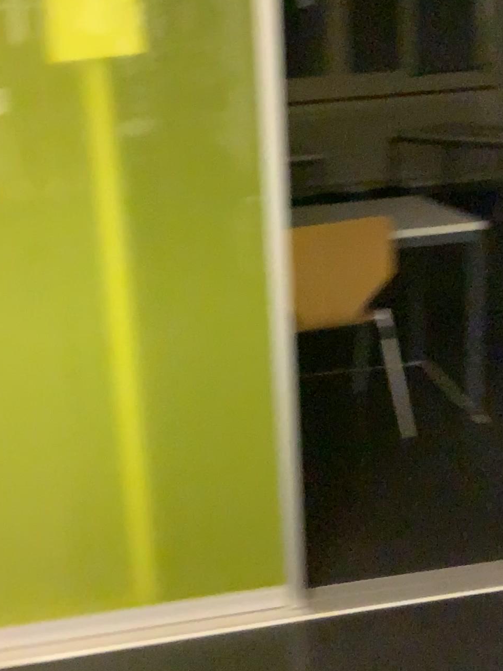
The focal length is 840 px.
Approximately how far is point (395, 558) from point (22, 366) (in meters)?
1.14

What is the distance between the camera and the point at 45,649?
207 cm

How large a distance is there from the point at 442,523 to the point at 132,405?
105 centimetres

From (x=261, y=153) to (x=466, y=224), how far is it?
129 centimetres

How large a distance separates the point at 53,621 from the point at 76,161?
1.12 meters

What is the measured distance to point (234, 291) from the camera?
1912 mm

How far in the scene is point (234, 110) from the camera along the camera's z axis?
1779 mm

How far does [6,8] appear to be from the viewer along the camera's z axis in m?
1.66

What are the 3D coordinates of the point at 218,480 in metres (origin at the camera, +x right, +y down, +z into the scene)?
(-0.08, 0.35, 2.07)

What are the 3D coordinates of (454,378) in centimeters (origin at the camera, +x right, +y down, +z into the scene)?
(82, 17, 347)

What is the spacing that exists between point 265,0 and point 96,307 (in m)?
0.76

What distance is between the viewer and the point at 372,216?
2.75 m

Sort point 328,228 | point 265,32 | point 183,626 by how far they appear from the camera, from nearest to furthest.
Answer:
point 265,32, point 183,626, point 328,228

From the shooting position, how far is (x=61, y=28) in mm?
1684

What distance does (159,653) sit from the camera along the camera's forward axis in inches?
80.6

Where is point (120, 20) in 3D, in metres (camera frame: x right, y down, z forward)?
(-0.27, -0.65, 1.70)

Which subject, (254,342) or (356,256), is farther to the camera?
(356,256)

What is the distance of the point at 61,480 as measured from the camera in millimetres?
2005

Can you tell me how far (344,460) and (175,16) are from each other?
1.64m

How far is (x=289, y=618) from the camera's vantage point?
215cm

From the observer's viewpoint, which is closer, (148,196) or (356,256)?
(148,196)

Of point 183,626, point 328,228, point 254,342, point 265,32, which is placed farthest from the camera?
point 328,228

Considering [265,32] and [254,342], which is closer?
[265,32]
